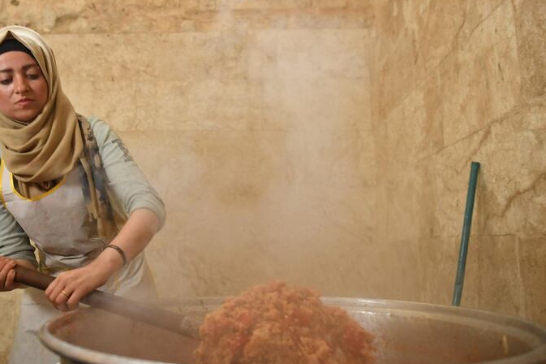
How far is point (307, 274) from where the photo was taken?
305 cm

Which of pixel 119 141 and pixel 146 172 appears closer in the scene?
pixel 119 141

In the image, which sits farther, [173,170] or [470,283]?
[173,170]

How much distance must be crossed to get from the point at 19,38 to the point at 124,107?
1562 millimetres

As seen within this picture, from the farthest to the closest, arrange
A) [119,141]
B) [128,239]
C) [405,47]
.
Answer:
1. [405,47]
2. [119,141]
3. [128,239]

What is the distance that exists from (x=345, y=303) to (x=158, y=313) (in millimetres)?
449

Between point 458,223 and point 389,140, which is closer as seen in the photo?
point 458,223

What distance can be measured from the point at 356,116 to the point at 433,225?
1.30 m

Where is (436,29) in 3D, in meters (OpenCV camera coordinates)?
(0.72, -0.66, 2.00)

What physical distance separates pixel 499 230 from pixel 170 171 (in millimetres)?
2211

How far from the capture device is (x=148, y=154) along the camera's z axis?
3155 millimetres

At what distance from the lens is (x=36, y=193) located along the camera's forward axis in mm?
1644

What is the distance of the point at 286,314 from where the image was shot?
2.93ft

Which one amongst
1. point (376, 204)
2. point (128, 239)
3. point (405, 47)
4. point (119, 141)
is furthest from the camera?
point (376, 204)

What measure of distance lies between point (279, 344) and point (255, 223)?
229 cm

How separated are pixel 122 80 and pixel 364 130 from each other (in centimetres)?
173

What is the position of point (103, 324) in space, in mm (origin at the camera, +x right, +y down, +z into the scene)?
(-374, 314, 1015)

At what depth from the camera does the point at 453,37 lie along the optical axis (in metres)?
1.82

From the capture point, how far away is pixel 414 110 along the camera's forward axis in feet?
7.57

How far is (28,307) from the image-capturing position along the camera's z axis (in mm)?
1664

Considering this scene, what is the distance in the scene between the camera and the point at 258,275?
3.06m

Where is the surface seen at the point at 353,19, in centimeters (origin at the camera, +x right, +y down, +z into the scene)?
(56, -113, 321)

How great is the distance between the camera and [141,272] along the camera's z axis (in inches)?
67.5
